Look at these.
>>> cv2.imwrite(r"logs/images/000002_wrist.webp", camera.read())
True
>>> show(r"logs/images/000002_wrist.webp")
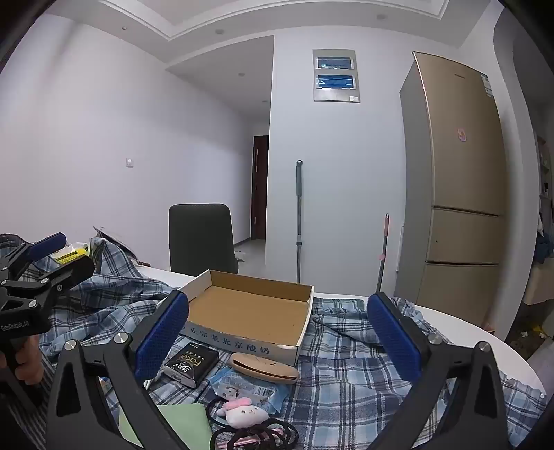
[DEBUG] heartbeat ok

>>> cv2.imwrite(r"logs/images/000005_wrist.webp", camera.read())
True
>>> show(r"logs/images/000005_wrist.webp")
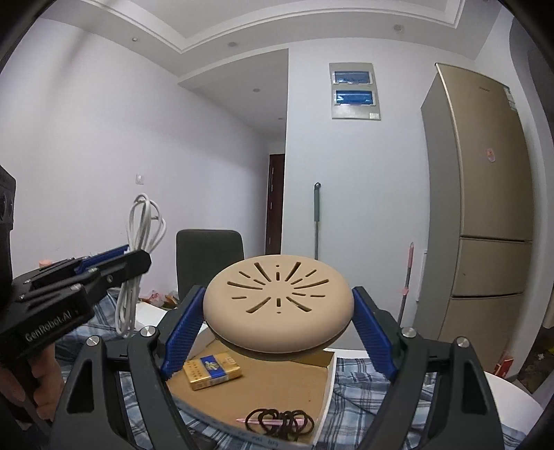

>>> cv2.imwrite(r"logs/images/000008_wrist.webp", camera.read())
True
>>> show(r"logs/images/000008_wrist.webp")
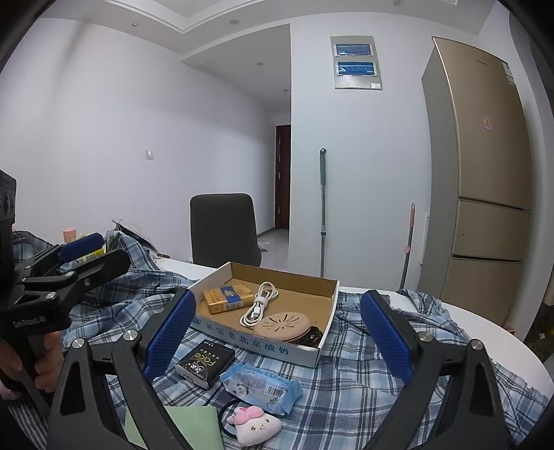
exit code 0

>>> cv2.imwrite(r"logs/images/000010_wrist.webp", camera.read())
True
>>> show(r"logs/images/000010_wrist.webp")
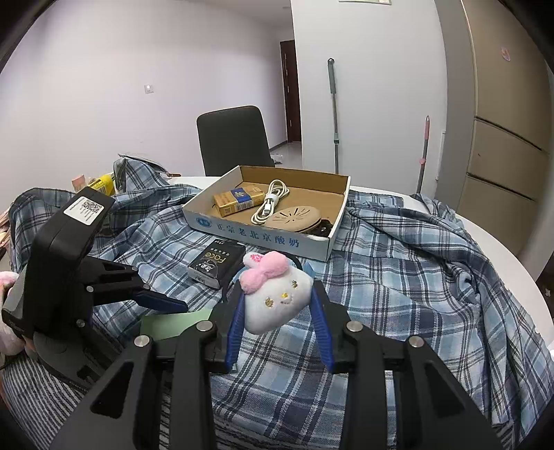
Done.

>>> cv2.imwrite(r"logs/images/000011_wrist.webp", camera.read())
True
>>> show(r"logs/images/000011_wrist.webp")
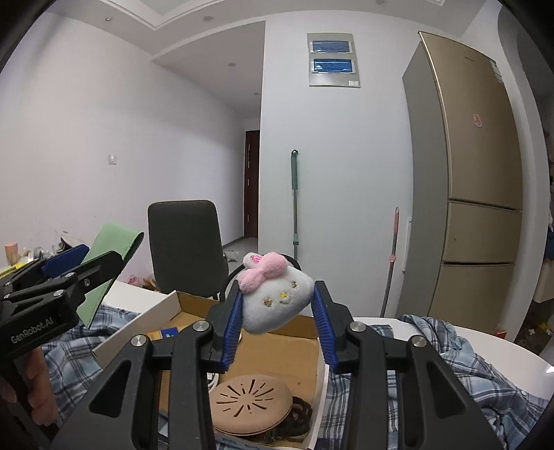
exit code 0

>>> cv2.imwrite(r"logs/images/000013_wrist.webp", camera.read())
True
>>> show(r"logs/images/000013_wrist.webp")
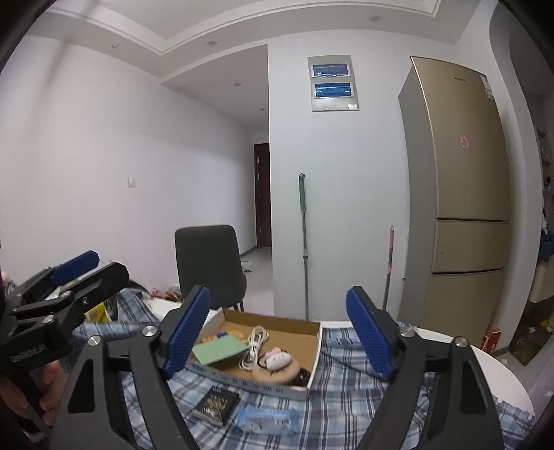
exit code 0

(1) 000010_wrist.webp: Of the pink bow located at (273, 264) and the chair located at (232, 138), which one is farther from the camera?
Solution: chair
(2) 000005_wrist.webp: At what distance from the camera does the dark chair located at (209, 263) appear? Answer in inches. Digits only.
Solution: 40.6
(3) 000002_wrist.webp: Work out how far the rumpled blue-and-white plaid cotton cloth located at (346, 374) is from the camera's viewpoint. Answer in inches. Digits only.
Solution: 9.0
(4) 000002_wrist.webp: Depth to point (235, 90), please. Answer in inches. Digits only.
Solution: 99.0
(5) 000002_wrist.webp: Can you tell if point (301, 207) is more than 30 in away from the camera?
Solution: yes
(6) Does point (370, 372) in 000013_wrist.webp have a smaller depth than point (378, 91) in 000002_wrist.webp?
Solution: yes
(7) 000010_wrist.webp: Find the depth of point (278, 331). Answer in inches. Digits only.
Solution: 7.4
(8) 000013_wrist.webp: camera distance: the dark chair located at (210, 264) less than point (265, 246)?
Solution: yes
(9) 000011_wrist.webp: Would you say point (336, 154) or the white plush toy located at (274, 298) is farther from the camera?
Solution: point (336, 154)
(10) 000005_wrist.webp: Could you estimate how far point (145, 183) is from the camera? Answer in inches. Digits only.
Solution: 65.5
